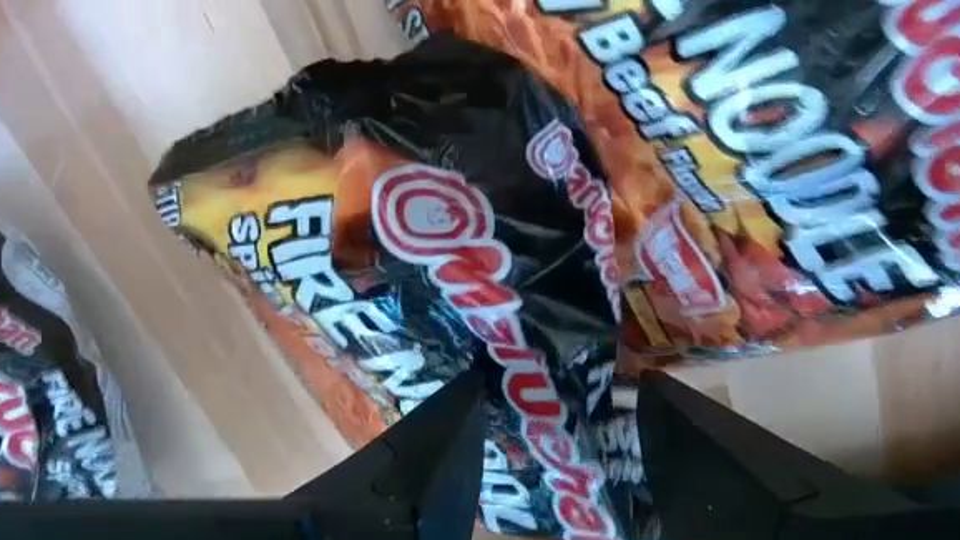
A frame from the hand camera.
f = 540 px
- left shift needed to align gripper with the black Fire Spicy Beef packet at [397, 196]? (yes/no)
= yes
